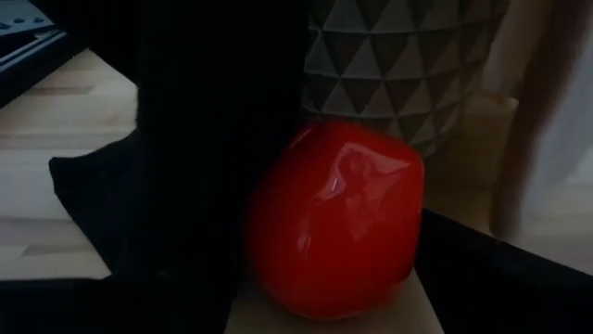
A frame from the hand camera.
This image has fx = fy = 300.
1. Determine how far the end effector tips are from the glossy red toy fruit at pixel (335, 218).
About 4 cm straight-line.
